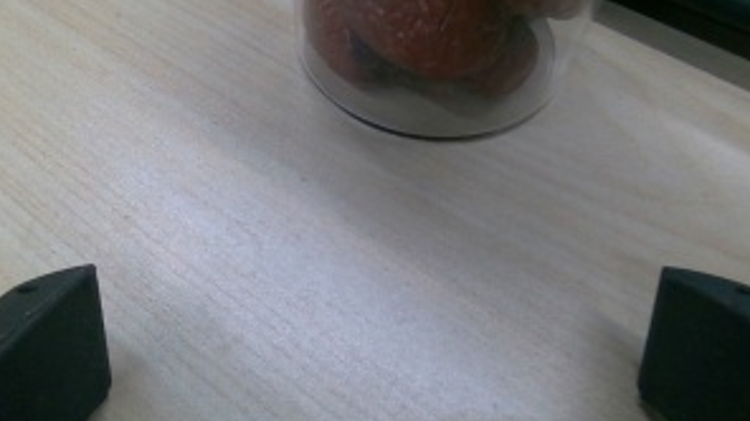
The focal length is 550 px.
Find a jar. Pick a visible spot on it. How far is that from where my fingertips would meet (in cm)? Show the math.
Where the fingertips would meet: pixel (367, 282), depth ≈ 11.2 cm
Jar: pixel (442, 29), depth ≈ 9.8 cm
Forward = object depth − fingertip depth = 9.8 − 11.2 = -1.4 cm
Right of the fingertips ≈ 1.2 cm
Down from the fingertips ≈ -4.6 cm
Straight-line distance = √(forward² + right² + down²) = √((-1.4)² + 1.2² + (-4.6)²) = 5.0 cm
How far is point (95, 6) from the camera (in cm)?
14.1
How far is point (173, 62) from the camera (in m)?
0.131
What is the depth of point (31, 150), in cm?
12.0
